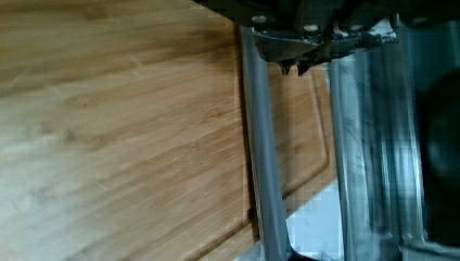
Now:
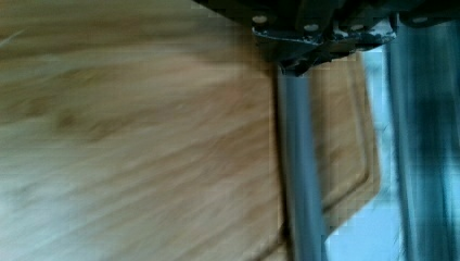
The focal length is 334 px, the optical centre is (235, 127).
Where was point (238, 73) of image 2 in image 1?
[209, 88]
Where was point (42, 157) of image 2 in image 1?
[55, 164]
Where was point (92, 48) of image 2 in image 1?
[89, 77]
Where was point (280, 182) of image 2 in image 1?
[248, 174]
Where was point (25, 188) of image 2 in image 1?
[44, 188]
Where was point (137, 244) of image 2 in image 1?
[130, 227]
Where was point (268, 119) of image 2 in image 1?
[237, 124]
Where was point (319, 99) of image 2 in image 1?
[283, 102]
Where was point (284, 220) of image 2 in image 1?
[251, 205]
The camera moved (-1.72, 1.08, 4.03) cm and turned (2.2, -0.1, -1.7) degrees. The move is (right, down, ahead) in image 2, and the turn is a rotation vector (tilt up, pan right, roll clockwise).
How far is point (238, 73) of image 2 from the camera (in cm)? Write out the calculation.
Same point in image 1: (209, 88)
Lens distortion: small
Corrected for the turn = (209, 88) rotated by (-2.2, 0.1, 1.7) degrees = (211, 100)
Shift in x = 211 - 238 = -27 px
Pixels from centre = 211 - 235 = -24 px
Depth = (focal length * move right - pixels from centre * move ahead) / shift = (334 * (-1.72) - (-24) * 4.03) / (-27) = (-574.48 - (-96.72)) / (-27) = -477.76 / (-27) = 17.7 cm
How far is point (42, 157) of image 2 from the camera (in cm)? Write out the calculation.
Same point in image 1: (55, 164)
Lens distortion: small
Corrected for the turn = (55, 164) rotated by (-2.2, 0.1, 1.7) degrees = (54, 172)
Shift in y = 172 - 157 = 15 px
Pixels from centre = 172 - 127 = 45 px
Depth = (focal length * move down - pixels from centre * move ahead) / shift = (334 * 1.08 - 45 * 4.03) / 15 = (360.72 - 181.35) / 15 = 179.37 / 15 = 12.0 cm
